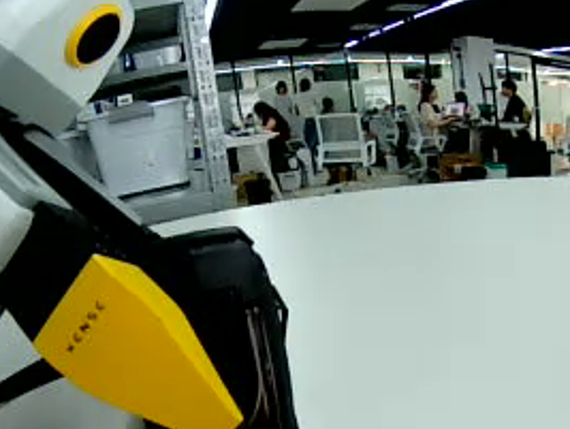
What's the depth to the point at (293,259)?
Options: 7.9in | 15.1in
15.1in
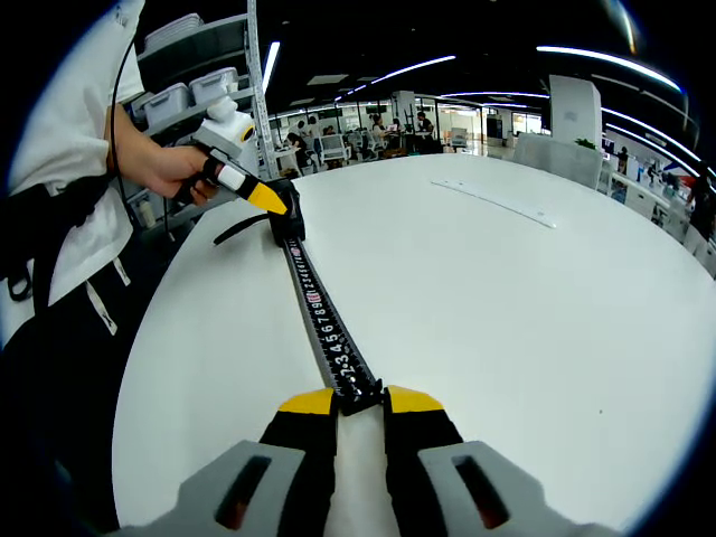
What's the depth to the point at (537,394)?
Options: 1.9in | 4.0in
4.0in
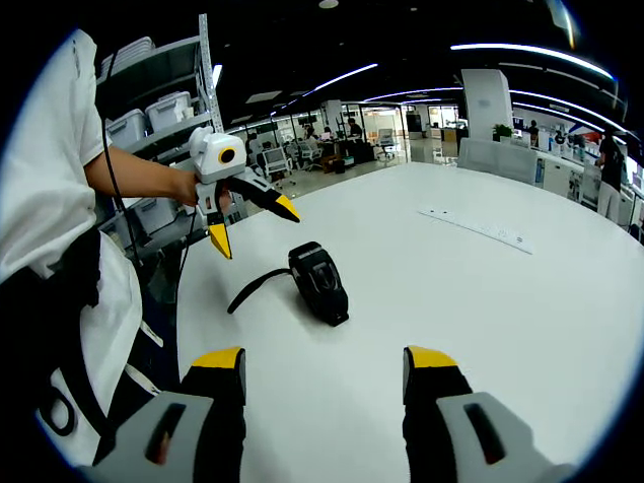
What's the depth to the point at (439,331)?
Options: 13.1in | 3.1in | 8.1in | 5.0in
8.1in
